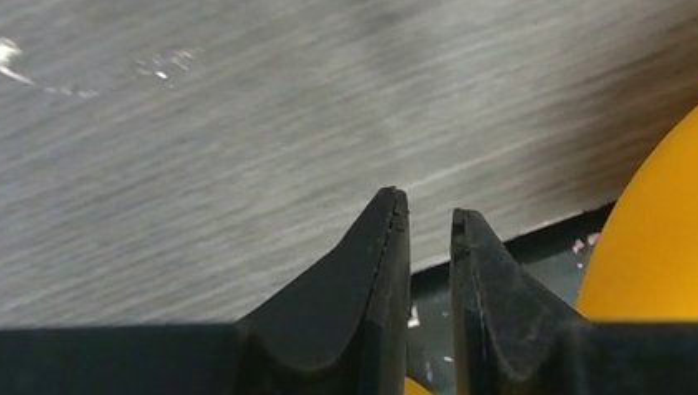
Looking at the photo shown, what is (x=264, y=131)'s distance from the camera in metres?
0.172

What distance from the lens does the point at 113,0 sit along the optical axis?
0.151 metres

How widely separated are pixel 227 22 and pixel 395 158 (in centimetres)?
5.2

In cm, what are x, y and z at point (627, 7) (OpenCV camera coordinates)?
(6.3, -4.3, 15.3)

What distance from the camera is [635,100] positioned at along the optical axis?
0.168 meters

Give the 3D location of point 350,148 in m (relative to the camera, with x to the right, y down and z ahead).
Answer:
(0.001, -0.012, 0.175)

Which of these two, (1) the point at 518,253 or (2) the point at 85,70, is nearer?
(2) the point at 85,70

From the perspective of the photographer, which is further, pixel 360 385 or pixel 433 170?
pixel 433 170

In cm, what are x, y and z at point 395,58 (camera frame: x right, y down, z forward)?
(1.1, -3.1, 16.0)

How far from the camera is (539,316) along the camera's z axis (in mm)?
85

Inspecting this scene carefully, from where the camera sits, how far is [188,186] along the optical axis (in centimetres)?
18.1

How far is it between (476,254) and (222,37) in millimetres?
79

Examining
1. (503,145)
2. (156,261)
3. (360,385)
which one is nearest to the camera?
(360,385)

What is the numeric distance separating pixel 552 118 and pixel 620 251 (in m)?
0.041

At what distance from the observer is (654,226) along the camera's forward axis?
0.139 m

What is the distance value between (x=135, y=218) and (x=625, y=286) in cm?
11.9

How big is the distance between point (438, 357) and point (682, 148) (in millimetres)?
109

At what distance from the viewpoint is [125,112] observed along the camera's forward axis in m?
0.168

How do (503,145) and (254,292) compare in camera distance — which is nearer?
(503,145)

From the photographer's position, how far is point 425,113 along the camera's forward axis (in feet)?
0.556

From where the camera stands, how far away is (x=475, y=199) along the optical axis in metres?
0.186

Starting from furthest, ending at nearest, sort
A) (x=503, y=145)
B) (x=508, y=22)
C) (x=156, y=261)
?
1. (x=156, y=261)
2. (x=503, y=145)
3. (x=508, y=22)

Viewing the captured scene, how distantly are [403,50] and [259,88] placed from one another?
3.4 cm
